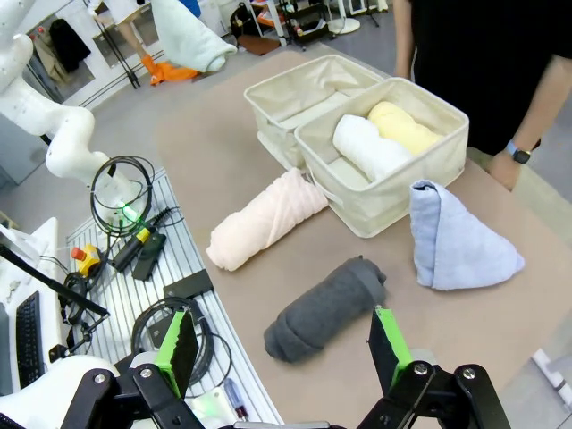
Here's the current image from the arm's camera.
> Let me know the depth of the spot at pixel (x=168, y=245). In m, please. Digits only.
0.905
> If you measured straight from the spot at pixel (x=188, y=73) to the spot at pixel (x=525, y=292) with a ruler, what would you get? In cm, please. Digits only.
353.5
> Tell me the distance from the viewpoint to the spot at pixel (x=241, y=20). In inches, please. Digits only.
125.5
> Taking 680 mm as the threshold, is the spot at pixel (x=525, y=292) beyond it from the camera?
nope
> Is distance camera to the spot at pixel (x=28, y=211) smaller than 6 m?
yep
